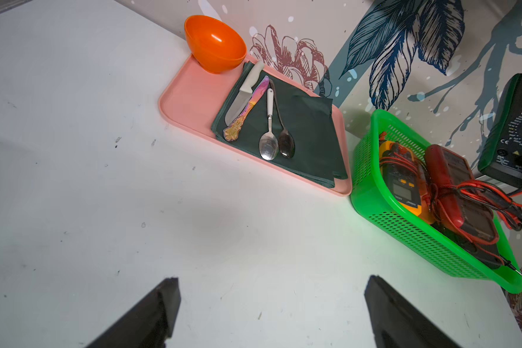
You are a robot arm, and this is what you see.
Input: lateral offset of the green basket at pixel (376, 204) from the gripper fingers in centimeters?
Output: right: 18.2
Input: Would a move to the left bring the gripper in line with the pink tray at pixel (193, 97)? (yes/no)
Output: Yes
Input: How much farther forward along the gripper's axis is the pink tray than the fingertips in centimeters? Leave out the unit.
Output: 30.0
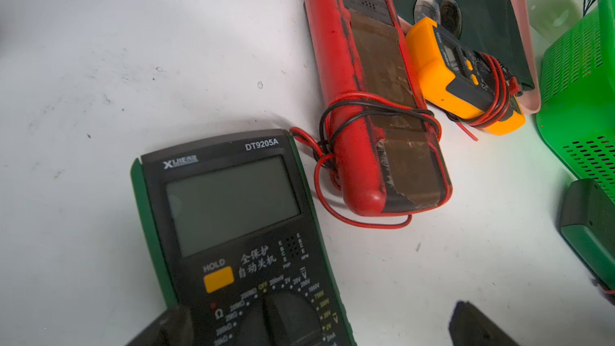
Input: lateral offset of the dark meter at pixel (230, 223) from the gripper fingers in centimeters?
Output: left: 4.7
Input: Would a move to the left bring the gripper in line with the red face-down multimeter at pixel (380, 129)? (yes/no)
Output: No
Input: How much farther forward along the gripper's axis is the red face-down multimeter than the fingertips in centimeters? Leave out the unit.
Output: 10.3
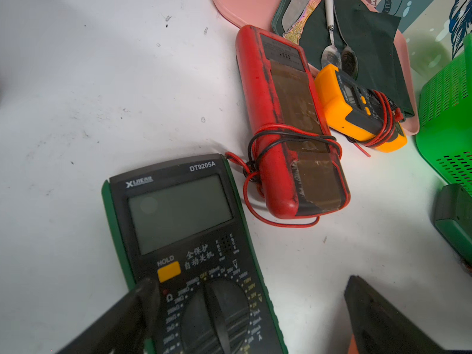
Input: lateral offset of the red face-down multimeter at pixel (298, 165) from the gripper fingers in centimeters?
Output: right: 3.8
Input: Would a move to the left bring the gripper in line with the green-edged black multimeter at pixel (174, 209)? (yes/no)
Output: Yes
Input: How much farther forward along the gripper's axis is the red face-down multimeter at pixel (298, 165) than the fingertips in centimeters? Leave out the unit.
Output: 8.7
